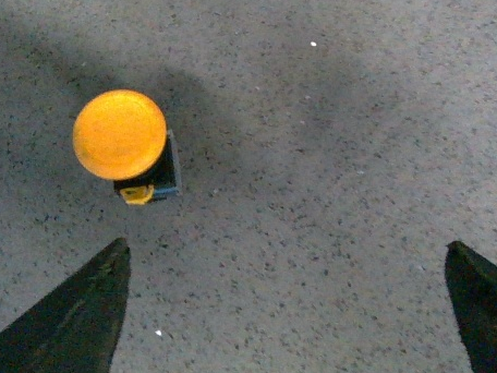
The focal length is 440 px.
- Before the grasp: does the domed yellow cap fit within a 2 cm grip aperture? Write 1 for yes and 0 for no.
- 0
- Tell me the distance from the viewpoint to the domed yellow cap.
- ~16.4 cm
